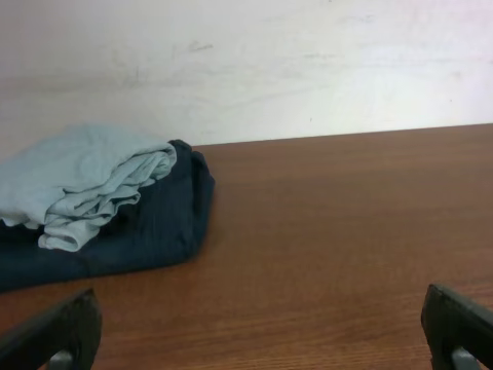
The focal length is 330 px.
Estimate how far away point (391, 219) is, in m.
0.400
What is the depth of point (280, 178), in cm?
50.1
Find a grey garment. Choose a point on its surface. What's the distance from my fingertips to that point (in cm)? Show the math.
Where the fingertips would meet: pixel (260, 303), depth ~ 9.5 cm
Grey garment: pixel (61, 186), depth ~ 32.3 cm
Ahead = object depth - fingertip depth = 32.3 - 9.5 = 22.8 cm
Right of the fingertips ~ -19.7 cm
Down from the fingertips ~ -3.3 cm
Straight-line distance = sqrt(ahead**2 + right**2 + down**2) = sqrt(22.8**2 + (-19.7)**2 + (-3.3)**2) = 30.3 cm
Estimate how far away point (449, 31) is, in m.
0.553
